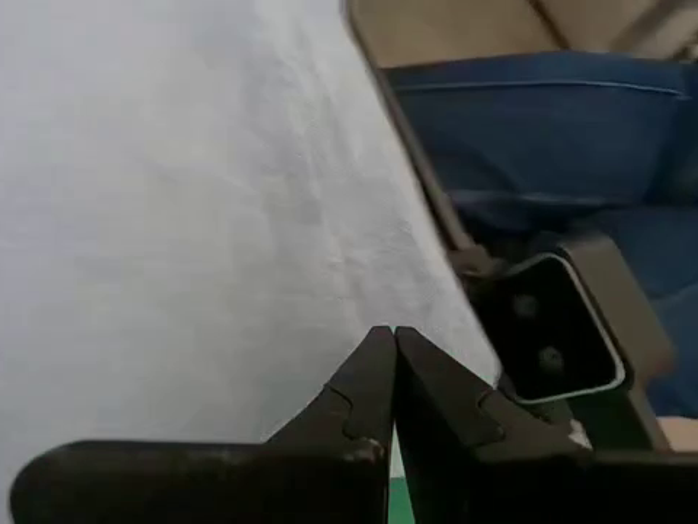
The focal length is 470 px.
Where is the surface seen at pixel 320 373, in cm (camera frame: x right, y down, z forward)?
(-1.0, 3.8, 16.2)

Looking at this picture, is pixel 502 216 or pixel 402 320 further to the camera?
pixel 502 216

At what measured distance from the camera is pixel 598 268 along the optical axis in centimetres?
14.2

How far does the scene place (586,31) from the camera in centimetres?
205.2

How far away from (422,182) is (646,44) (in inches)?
81.11

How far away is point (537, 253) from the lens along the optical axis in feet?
0.482

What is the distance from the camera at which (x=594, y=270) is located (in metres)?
0.141

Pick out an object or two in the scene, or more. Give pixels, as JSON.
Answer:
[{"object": "pale cloth", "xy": [229, 248]}]

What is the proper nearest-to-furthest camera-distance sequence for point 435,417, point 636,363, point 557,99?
point 435,417 → point 636,363 → point 557,99

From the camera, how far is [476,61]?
47.5 cm

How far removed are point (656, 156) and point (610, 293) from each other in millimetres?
418

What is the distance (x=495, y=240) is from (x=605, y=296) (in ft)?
1.229

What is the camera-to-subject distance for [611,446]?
0.153 meters

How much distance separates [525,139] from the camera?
1.497 ft

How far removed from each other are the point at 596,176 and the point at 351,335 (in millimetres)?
400

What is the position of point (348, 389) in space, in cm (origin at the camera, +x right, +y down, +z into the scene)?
(0.0, 2.0, 7.2)

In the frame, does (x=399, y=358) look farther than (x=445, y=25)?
No

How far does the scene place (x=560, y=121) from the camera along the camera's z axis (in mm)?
456
